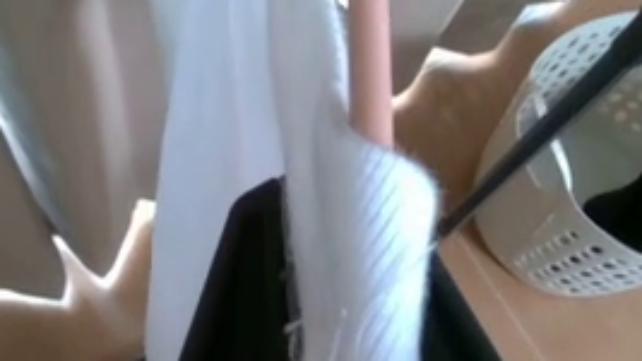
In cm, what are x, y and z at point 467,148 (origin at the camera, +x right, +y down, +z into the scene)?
(25.1, -5.5, 140.5)

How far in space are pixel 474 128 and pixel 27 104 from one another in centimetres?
91.1

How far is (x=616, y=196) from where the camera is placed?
1.304 metres

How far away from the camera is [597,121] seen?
140.1cm

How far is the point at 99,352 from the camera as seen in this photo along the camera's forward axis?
1.164 metres

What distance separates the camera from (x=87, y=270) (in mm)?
1211

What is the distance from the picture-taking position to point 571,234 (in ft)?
3.464

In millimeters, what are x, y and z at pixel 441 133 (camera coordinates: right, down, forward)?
(206, -80, 1409)

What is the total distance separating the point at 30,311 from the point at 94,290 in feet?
0.343

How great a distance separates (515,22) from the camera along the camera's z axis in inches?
59.29

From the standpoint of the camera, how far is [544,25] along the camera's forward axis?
5.041 ft

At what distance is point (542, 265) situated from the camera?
120.2 centimetres

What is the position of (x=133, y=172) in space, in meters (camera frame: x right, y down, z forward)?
(-0.266, -0.012, 1.094)

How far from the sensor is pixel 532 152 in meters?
0.741

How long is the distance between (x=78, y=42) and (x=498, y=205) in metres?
0.738

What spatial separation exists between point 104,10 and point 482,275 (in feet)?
2.672
